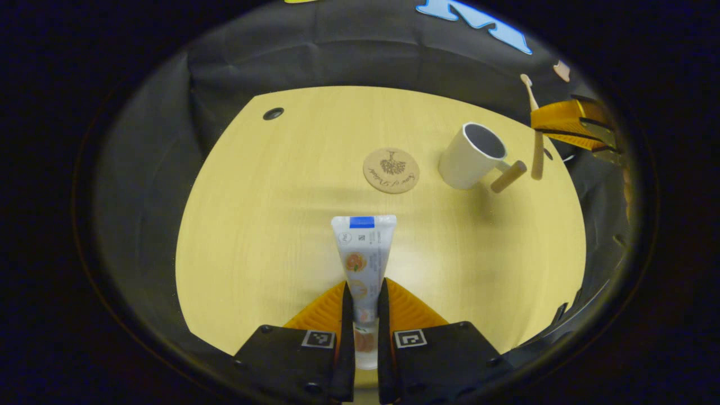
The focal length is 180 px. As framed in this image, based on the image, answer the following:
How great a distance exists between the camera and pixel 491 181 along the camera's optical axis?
12.10 inches

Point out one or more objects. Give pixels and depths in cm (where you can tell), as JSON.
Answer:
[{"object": "dark printed sprig", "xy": [390, 170], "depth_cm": 30.7}, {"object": "pale yellow wood-grain table", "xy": [270, 225], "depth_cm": 26.5}, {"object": "toothbrush", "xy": [537, 152]}, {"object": "light wooden peg handle", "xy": [509, 177], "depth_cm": 22.1}]

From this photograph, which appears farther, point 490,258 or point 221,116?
point 221,116

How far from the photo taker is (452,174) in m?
0.28

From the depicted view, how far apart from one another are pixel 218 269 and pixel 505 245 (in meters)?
0.53

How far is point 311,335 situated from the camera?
6.1 centimetres

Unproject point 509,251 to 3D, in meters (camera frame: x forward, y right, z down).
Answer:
(0.249, 0.292, 0.099)

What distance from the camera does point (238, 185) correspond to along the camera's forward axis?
0.946 ft

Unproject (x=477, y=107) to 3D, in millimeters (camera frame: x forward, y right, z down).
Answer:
(419, 395, -377)

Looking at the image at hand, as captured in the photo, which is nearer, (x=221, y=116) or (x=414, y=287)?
(x=414, y=287)

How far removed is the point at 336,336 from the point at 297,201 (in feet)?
0.82

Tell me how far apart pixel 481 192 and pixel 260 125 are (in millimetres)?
524

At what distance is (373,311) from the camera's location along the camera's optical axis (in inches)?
4.21

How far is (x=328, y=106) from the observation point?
1.234 feet

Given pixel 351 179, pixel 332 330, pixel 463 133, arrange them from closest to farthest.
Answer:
pixel 332 330
pixel 463 133
pixel 351 179

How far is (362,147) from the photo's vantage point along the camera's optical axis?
1.071ft

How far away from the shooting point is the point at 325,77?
425mm

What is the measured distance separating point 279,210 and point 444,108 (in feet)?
1.66
